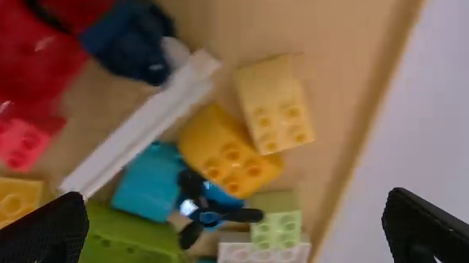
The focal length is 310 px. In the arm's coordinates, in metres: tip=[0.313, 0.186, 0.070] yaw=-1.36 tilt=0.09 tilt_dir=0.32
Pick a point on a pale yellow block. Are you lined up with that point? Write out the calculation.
Pale yellow block: pixel (276, 104)
Spot straight below the gripper: (237, 106)
Offset right in the picture ≈ 0.021 m
Offset up in the picture ≈ 0.002 m
Picture right, in the arm's axes = (cos(yaw), sin(yaw)) = (cos(-1.36), sin(-1.36)) = (0.209, -0.978)
Picture up, in the arm's axes = (-sin(yaw), cos(yaw)) = (0.978, 0.209)
Move = offset right * picture right + offset up * picture up = 0.021 * (0.209, -0.978) + 0.002 * (0.978, 0.209) = (0.006, -0.020) m
New position = tip + move = (0.313, 0.186) + (0.006, -0.020) = (0.319, 0.166) m
Length of the move = sqrt(0.006^2 + (-0.020)^2) = 0.021 m
Lined up (within 0.02 m)? 0.021 >= 0.02, so no
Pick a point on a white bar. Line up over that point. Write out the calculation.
White bar: pixel (139, 124)
Spot straight below the gripper: (237, 106)
Offset right in the picture ≈ -0.045 m
Offset up in the picture ≈ 0.001 m
Picture right, in the arm's axes = (cos(yaw), sin(yaw)) = (cos(-1.36), sin(-1.36)) = (0.209, -0.978)
Picture up, in the arm's axes = (-sin(yaw), cos(yaw)) = (0.978, 0.209)
Move = offset right * picture right + offset up * picture up = -0.045 * (0.209, -0.978) + 0.001 * (0.978, 0.209) = (-0.008, 0.044) m
New position = tip + move = (0.313, 0.186) + (-0.008, 0.044) = (0.305, 0.230) m
Length of the move = sqrt((-0.008)^2 + 0.044^2) = 0.045 m
Lined up before the move (within 0.02 m)? 0.045 >= 0.02, so no
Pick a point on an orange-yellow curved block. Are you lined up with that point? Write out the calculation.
Orange-yellow curved block: pixel (227, 151)
Spot straight below the gripper: (237, 106)
Offset right in the picture ≈ -0.005 m
Offset up in the picture ≈ -0.025 m
Picture right, in the arm's axes = (cos(yaw), sin(yaw)) = (cos(-1.36), sin(-1.36)) = (0.209, -0.978)
Picture up, in the arm's axes = (-sin(yaw), cos(yaw)) = (0.978, 0.209)
Move = offset right * picture right + offset up * picture up = -0.005 * (0.209, -0.978) + (-0.025) * (0.978, 0.209) = (-0.025, 0.000) m
New position = tip + move = (0.313, 0.186) + (-0.025, 0.000) = (0.288, 0.186) m
Length of the move = sqrt((-0.025)^2 + 0.000^2) = 0.025 m
Lined up (within 0.02 m)? 0.025 >= 0.02, so no
